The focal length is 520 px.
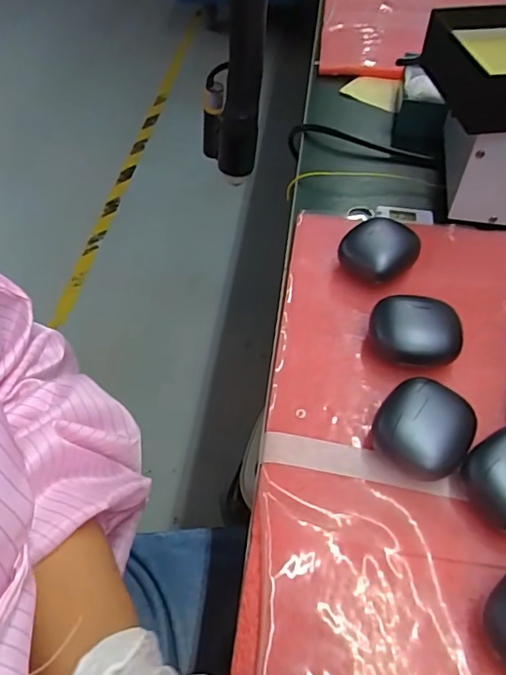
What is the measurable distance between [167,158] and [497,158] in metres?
1.538

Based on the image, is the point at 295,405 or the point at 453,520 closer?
the point at 453,520

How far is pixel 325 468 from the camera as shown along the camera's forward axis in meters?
0.297

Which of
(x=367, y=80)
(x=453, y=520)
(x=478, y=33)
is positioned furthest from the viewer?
(x=367, y=80)

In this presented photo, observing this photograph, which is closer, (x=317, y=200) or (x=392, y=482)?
(x=392, y=482)

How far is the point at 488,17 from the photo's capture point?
0.391 metres

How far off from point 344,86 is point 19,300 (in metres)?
0.470

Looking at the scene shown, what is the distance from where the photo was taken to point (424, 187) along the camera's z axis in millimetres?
470

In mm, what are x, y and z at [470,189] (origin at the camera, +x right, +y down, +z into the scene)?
(170, -116, 406)

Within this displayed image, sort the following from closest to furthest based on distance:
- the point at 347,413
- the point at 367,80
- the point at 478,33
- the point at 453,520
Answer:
1. the point at 453,520
2. the point at 347,413
3. the point at 478,33
4. the point at 367,80

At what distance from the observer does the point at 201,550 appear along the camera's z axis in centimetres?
44.4

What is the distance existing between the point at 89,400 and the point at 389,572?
6.80 inches

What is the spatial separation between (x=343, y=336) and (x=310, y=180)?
0.191 meters

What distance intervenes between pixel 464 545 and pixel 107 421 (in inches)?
7.69

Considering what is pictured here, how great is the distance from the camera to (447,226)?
0.426m

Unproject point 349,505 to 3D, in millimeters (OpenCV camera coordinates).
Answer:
(53, 92, 283)

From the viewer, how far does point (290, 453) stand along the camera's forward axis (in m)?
0.303

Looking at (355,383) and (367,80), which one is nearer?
(355,383)

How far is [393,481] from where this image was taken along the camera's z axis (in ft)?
0.953

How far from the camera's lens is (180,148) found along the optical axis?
5.754 feet

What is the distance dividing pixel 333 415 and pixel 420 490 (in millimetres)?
64

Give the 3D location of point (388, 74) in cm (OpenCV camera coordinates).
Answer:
(15.3, -29.8, 58.8)

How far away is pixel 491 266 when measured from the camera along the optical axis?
397 mm
